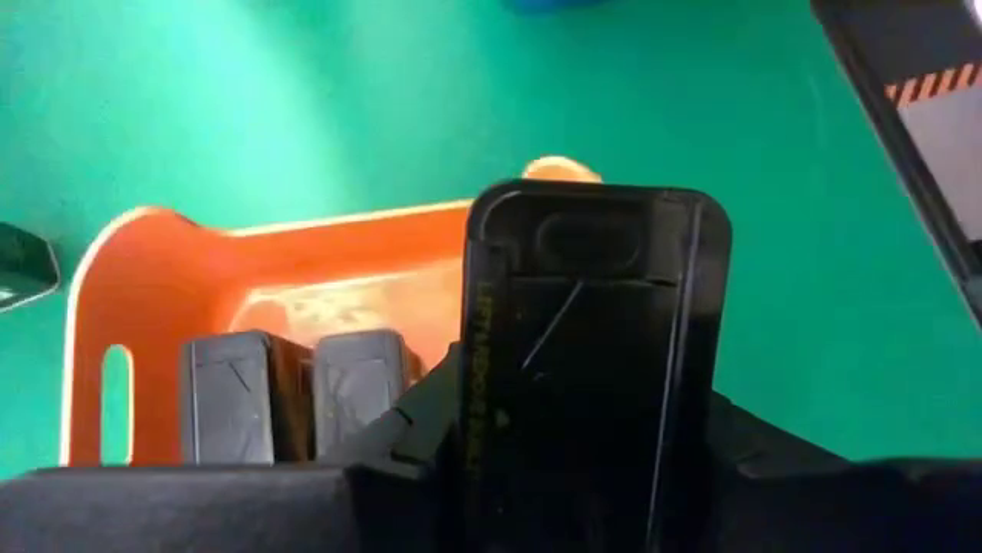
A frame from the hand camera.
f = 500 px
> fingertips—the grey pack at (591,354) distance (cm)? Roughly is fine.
4
